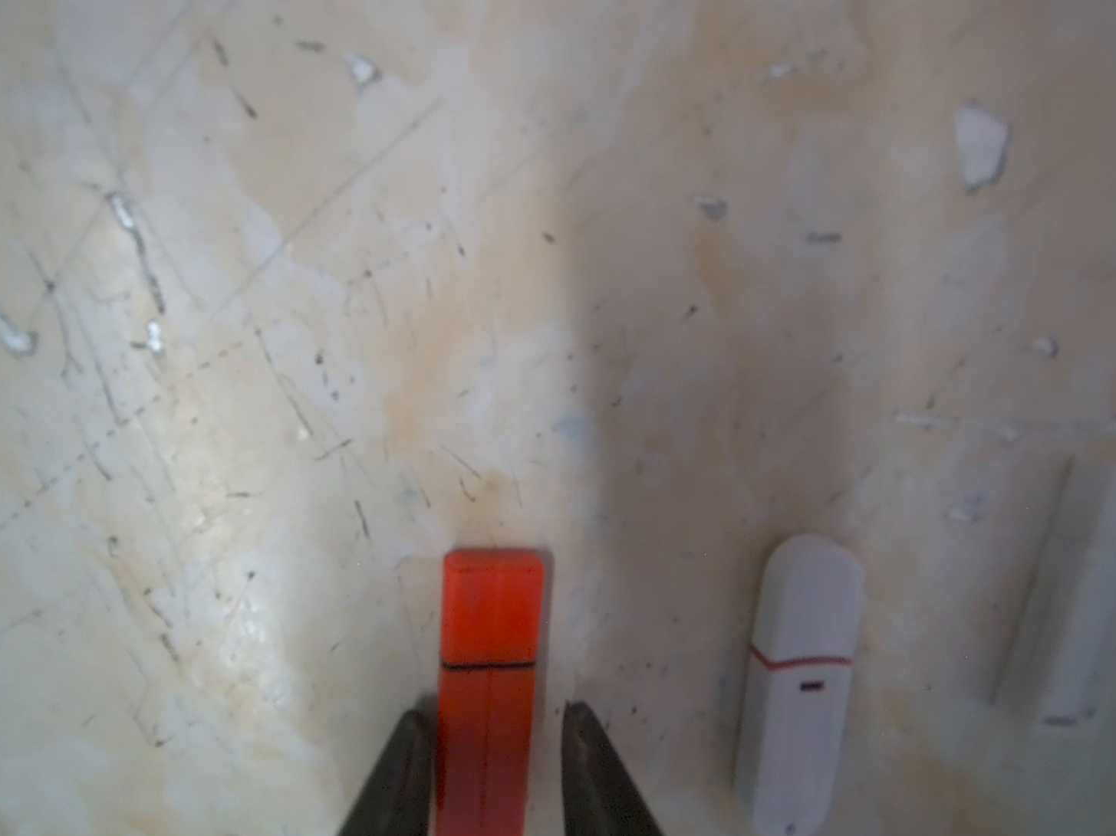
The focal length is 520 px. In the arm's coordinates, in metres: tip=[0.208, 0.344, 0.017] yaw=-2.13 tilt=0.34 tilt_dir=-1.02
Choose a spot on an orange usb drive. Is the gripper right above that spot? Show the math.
Orange usb drive: pixel (488, 708)
Going straight down, the gripper lands at: (497, 738)
Gap right in the picture ≈ -0.002 m
Gap up in the picture ≈ 0.007 m
Picture right, in the arm's axes = (cos(yaw), sin(yaw)) = (cos(-2.13), sin(-2.13)) = (-0.531, -0.848)
Picture up, in the arm's axes = (-sin(yaw), cos(yaw)) = (0.848, -0.531)
Move = gap right * picture right + gap up * picture up = -0.002 * (-0.531, -0.848) + 0.007 * (0.848, -0.531) = (0.007, -0.002) m
Target = tip + move = (0.208, 0.344) + (0.007, -0.002) = (0.215, 0.342) m
Distance to move = sqrt(0.007^2 + (-0.002)^2) = 0.007 m
Lined up (within 0.02 m)? 0.007 < 0.02, so yes
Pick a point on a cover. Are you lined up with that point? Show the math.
Cover: pixel (493, 608)
Going straight down, the gripper lands at: (497, 738)
Gap right in the picture ≈ -0.001 m
Gap up in the picture ≈ 0.025 m
Picture right, in the arm's axes = (cos(yaw), sin(yaw)) = (cos(-2.13), sin(-2.13)) = (-0.531, -0.848)
Picture up, in the arm's axes = (-sin(yaw), cos(yaw)) = (0.848, -0.531)
Move = gap right * picture right + gap up * picture up = -0.001 * (-0.531, -0.848) + 0.025 * (0.848, -0.531) = (0.022, -0.012) m
Target = tip + move = (0.208, 0.344) + (0.022, -0.012) = (0.230, 0.332) m
Distance to move = sqrt(0.022^2 + (-0.012)^2) = 0.025 m
Lined up (within 0.02 m)? 0.025 >= 0.02, so no
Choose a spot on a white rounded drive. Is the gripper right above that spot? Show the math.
White rounded drive: pixel (798, 684)
Going straight down, the gripper lands at: (497, 738)
Gap right in the picture ≈ 0.058 m
Gap up in the picture ≈ 0.007 m
Picture right, in the arm's axes = (cos(yaw), sin(yaw)) = (cos(-2.13), sin(-2.13)) = (-0.531, -0.848)
Picture up, in the arm's axes = (-sin(yaw), cos(yaw)) = (0.848, -0.531)
Move = gap right * picture right + gap up * picture up = 0.058 * (-0.531, -0.848) + 0.007 * (0.848, -0.531) = (-0.025, -0.053) m
Target = tip + move = (0.208, 0.344) + (-0.025, -0.053) = (0.183, 0.291) m
Distance to move = sqrt((-0.025)^2 + (-0.053)^2) = 0.059 m
Lined up (within 0.02 m)? 0.059 >= 0.02, so no
